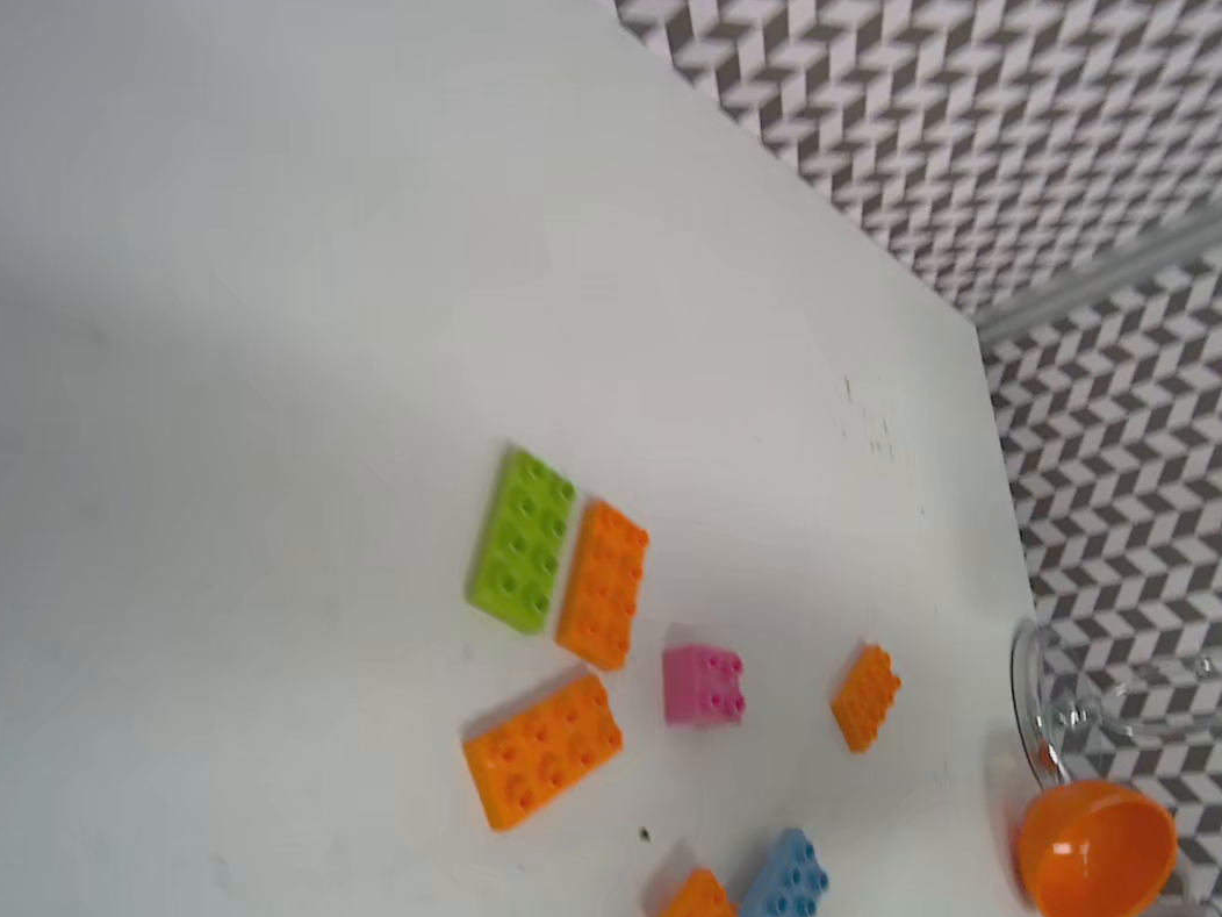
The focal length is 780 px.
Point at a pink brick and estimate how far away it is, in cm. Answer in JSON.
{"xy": [702, 673], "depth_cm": 35.2}
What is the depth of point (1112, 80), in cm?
56.6
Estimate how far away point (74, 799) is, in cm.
19.6
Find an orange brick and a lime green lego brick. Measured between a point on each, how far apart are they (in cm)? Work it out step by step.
Orange brick: at (555, 740), depth ≈ 29.6 cm
Lime green lego brick: at (516, 566), depth ≈ 30.2 cm
Gap in the image plane ≈ 6.3 cm
Depth gap = 30.2 − 29.6 = 0.6 cm
Distance = √(gap in the image plane² + depth gap²) = √(6.3² + 0.6²) = 6.3 cm
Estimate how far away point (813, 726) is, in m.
0.438
